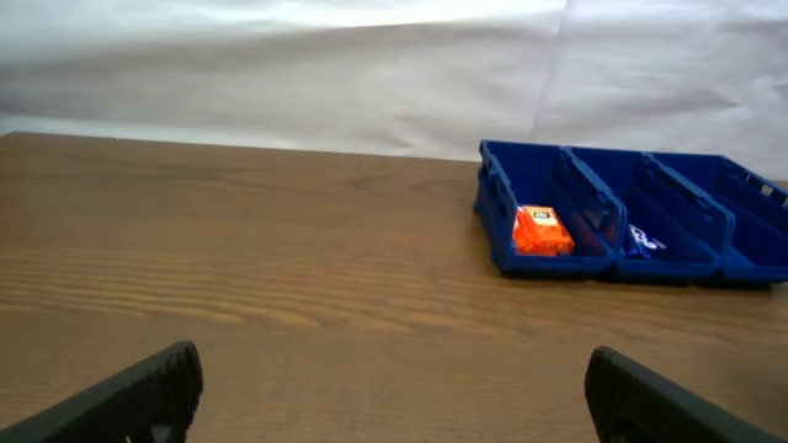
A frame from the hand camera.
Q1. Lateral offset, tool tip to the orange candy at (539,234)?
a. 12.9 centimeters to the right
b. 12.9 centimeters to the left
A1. a

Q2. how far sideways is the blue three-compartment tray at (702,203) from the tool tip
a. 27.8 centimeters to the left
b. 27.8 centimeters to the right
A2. b

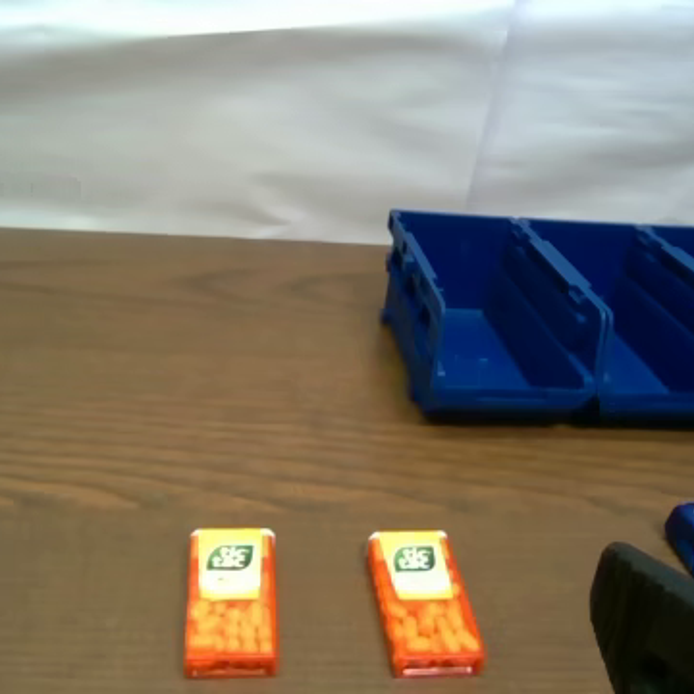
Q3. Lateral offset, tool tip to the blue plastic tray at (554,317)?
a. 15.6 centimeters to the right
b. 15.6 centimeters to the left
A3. a

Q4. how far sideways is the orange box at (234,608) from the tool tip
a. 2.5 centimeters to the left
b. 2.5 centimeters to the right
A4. a

